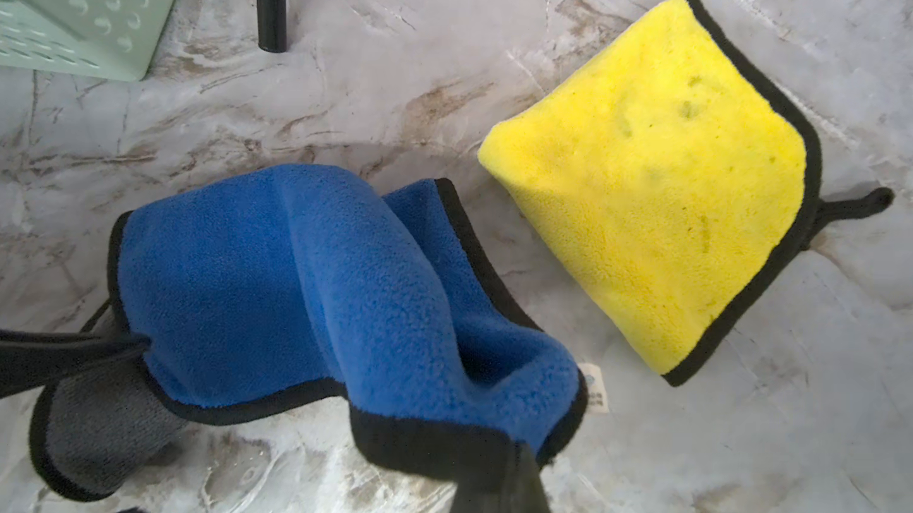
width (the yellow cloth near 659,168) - 15 cm
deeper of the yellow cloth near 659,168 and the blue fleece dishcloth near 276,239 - the yellow cloth
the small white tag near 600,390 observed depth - 22 cm
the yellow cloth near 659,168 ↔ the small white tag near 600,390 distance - 12 cm
